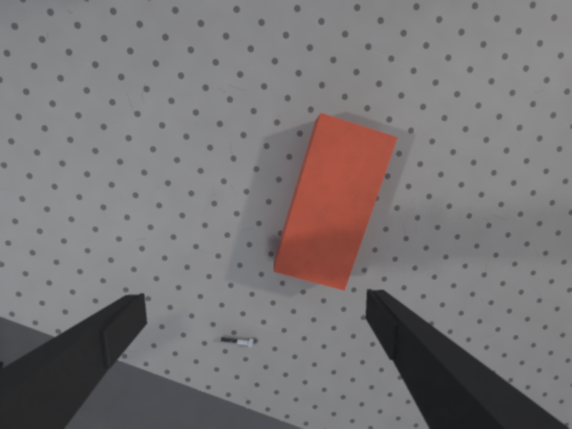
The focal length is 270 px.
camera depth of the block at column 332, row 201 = 7.2 inches.
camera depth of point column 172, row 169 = 7.9 inches.
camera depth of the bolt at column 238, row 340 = 8.7 inches.
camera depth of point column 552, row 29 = 7.6 inches.
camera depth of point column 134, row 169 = 7.9 inches.
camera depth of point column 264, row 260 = 8.5 inches.
